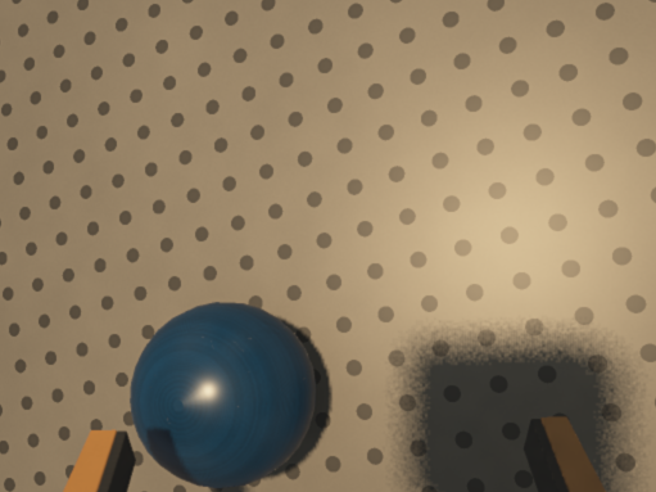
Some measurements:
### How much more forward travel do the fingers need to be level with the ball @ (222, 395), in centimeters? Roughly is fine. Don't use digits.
Two centimetres

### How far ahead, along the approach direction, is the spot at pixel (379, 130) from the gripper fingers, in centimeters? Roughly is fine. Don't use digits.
Ten centimetres

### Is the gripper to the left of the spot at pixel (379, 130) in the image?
Yes

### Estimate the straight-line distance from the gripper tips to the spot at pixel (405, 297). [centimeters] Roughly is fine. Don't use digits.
Seven centimetres

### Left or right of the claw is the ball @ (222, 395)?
Left

